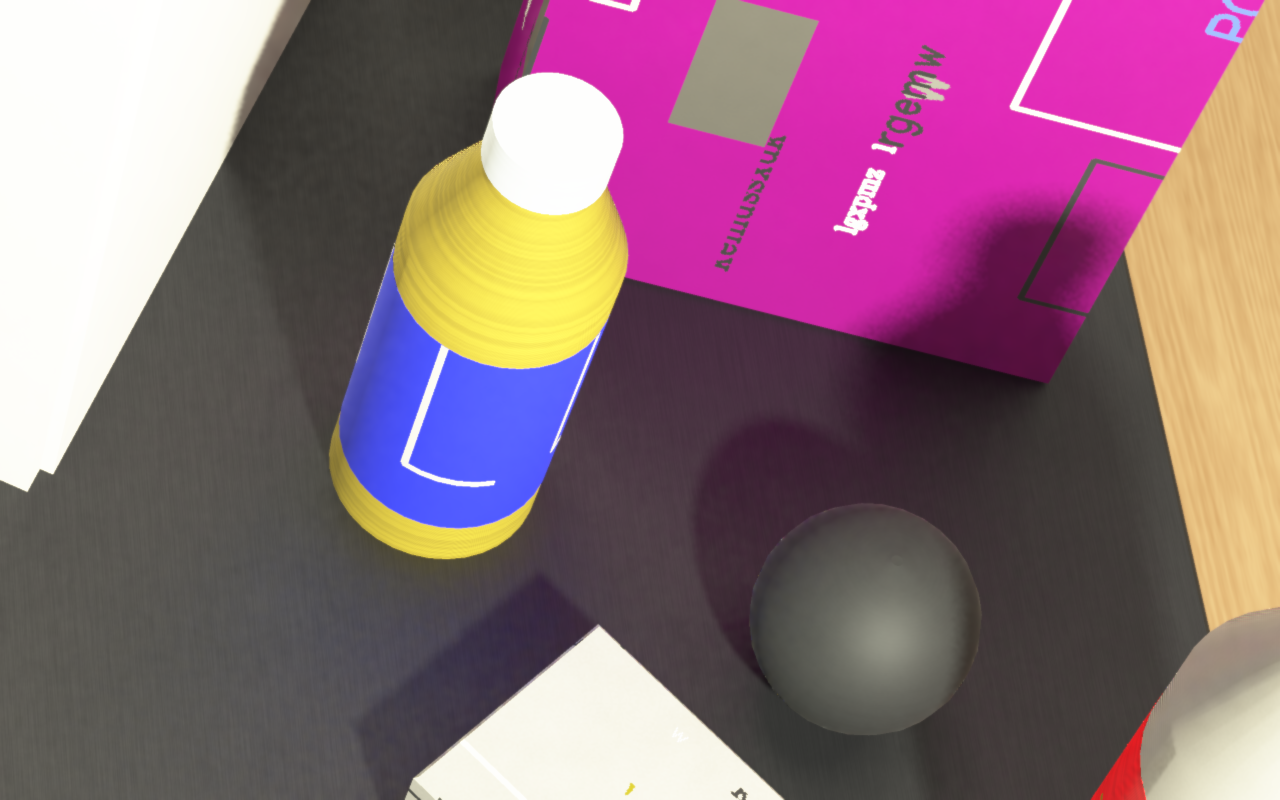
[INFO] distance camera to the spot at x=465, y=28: 119.5 cm
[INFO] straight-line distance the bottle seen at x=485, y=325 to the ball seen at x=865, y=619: 12.0 cm
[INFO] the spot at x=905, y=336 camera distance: 116.6 cm
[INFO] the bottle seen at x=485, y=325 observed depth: 101.8 cm
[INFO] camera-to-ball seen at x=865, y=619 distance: 105.9 cm
